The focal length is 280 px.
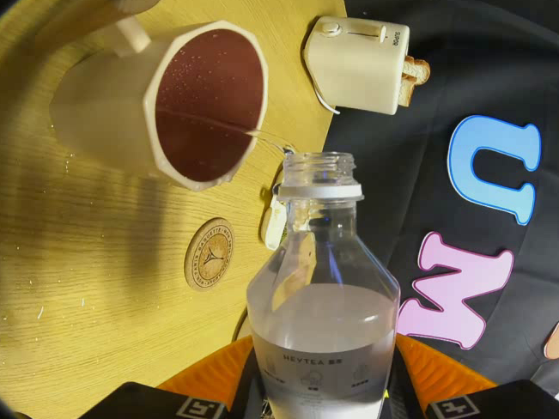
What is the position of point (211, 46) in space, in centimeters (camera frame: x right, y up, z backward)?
(-3.5, 8.5, -10.7)

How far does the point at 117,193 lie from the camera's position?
185 mm

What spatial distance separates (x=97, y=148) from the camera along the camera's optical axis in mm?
103

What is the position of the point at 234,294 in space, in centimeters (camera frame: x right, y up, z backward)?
(-6.4, -13.0, -36.5)

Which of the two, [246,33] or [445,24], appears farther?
[445,24]

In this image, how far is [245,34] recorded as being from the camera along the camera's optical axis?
10.1cm

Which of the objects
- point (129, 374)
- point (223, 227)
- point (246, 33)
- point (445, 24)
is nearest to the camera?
point (246, 33)

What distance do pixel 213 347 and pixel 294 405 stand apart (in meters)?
0.275

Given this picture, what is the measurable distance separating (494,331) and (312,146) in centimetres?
78.3

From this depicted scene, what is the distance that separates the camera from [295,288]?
9.5cm

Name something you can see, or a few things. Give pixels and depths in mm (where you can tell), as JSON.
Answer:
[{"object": "small toaster", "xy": [358, 65], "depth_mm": 374}, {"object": "coaster", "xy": [209, 253], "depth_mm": 294}, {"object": "cup", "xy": [161, 104]}, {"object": "round wooden table", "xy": [58, 310]}, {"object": "bottle", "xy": [324, 302], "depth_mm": 90}]

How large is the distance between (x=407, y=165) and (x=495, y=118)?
343 millimetres

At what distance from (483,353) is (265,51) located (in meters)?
0.990

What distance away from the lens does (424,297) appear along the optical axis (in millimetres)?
644

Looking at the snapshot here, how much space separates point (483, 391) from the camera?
0.178 ft

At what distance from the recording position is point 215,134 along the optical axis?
140mm

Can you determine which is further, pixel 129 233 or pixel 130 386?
pixel 129 233

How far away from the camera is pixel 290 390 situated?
0.091m
